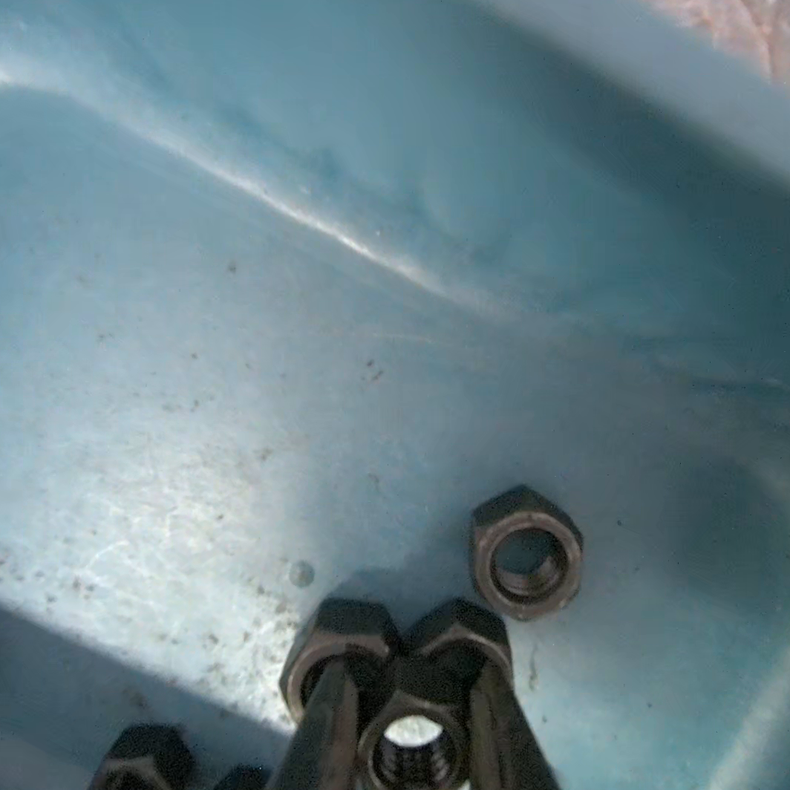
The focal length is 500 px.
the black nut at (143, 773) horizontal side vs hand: left
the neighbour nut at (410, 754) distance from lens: 9 centimetres
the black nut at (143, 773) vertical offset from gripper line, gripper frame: down: 2 centimetres
